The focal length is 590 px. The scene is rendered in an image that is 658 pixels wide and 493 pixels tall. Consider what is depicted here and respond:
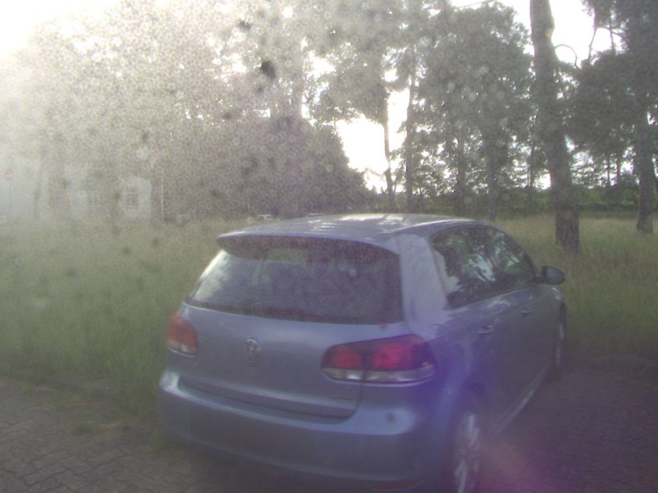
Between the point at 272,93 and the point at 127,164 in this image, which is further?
the point at 127,164

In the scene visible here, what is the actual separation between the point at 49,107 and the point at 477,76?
56.9 ft

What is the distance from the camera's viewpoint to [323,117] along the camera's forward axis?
73.5ft

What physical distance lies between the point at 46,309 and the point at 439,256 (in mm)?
4650

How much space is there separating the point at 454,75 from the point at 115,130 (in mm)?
23079

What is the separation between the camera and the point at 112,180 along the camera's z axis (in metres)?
29.5

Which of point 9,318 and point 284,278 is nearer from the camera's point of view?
point 284,278

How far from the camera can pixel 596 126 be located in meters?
7.36

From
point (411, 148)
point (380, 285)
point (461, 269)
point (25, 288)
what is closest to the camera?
point (380, 285)

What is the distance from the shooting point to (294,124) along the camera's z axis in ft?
71.9

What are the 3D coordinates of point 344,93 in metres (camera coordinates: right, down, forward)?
(0.57, -5.26, 20.59)

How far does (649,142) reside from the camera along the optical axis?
66.4ft

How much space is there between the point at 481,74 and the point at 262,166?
16.8 m

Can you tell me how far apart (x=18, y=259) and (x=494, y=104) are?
45274 mm

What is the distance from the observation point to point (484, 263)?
12.2ft

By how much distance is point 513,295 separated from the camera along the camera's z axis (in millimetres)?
3805

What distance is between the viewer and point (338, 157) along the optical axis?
23148mm

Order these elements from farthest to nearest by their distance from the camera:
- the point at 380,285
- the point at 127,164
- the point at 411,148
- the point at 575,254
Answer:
1. the point at 411,148
2. the point at 127,164
3. the point at 575,254
4. the point at 380,285

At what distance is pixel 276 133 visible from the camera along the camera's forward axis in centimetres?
2144

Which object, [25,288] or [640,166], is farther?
[640,166]

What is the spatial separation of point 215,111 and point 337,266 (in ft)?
153

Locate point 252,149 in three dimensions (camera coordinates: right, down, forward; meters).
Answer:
(-3.15, -3.88, 24.02)

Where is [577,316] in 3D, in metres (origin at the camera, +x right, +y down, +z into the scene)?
(2.52, 0.68, 5.95)
